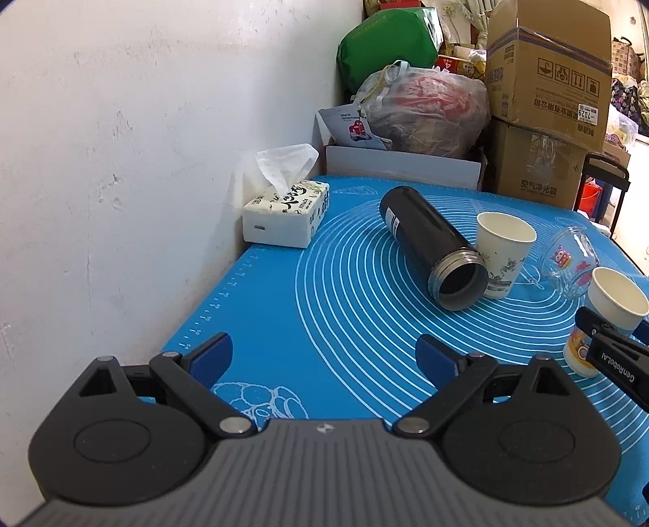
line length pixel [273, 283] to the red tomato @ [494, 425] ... Can't see any red tomato
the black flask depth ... 287 millimeters
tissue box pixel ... [283, 214]
